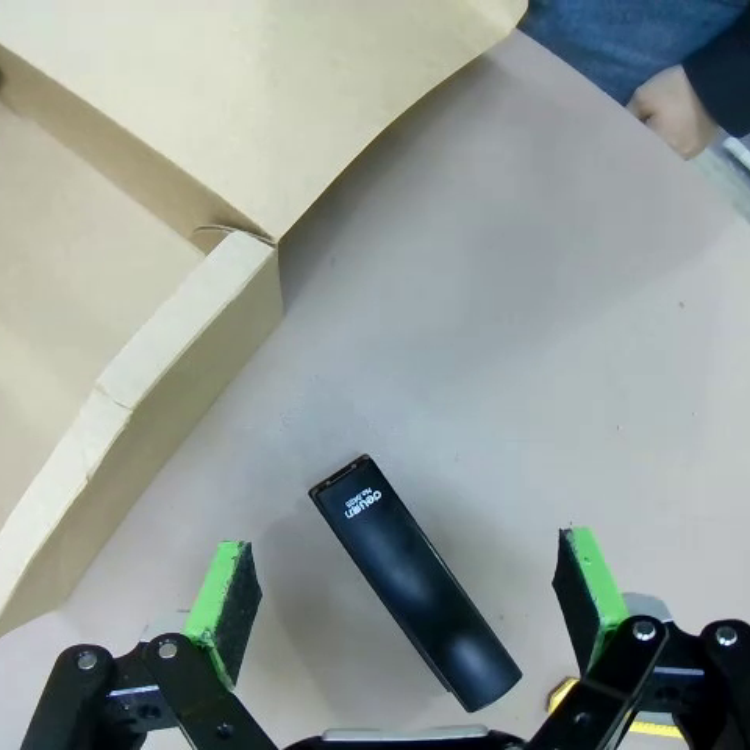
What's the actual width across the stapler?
About 0.029 metres.
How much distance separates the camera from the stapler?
About 0.211 metres.
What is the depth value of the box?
About 0.251 metres.
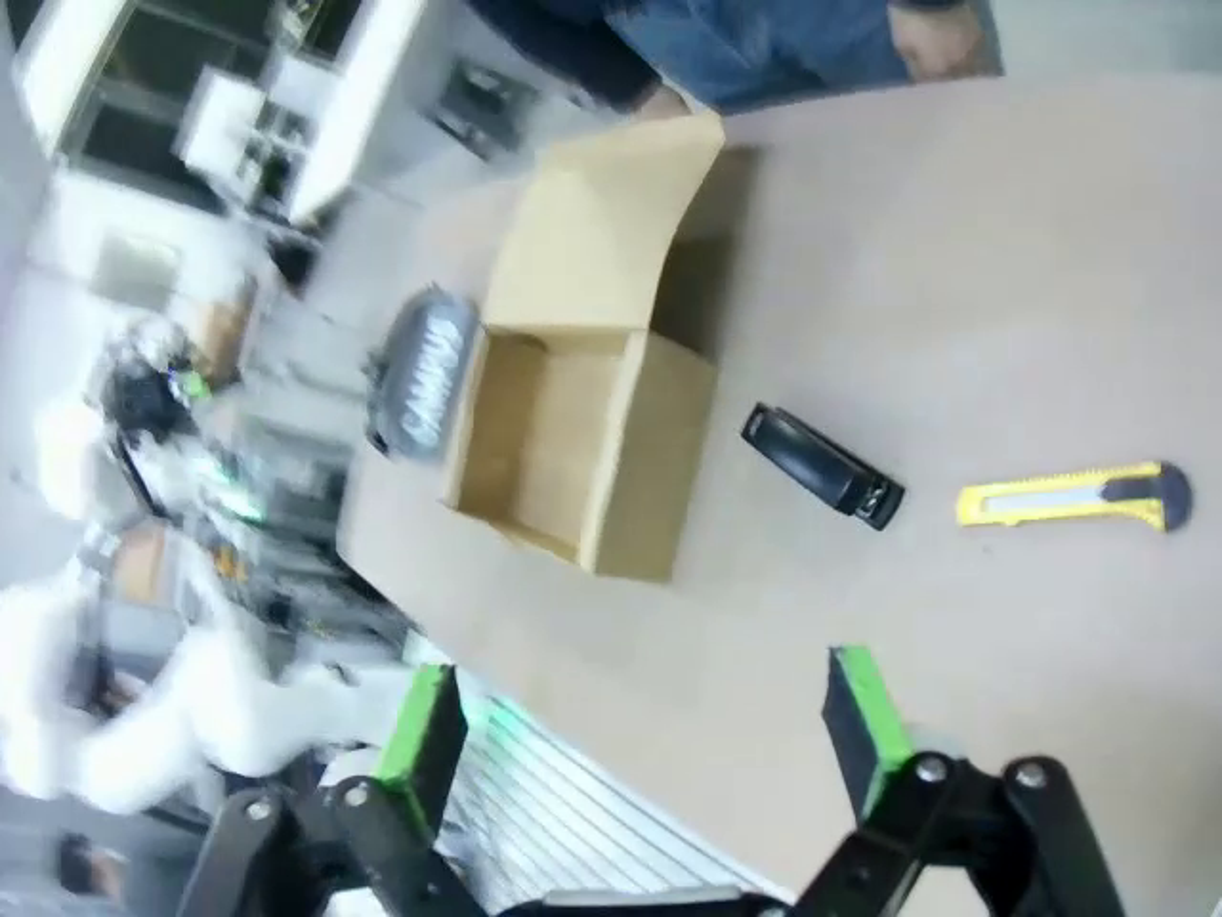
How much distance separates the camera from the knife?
About 0.327 metres.
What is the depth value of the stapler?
About 0.409 metres.
